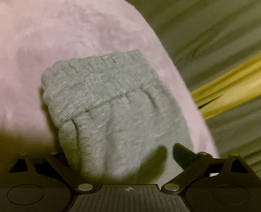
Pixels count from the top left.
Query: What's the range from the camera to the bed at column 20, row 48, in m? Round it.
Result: 0.11 m
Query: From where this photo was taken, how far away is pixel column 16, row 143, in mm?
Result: 87 mm
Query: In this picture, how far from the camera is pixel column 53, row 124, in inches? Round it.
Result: 5 in
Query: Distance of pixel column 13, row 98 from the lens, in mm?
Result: 97 mm
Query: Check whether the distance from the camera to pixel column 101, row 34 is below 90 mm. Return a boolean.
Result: false
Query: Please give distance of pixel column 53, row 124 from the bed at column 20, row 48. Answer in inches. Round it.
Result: 4 in
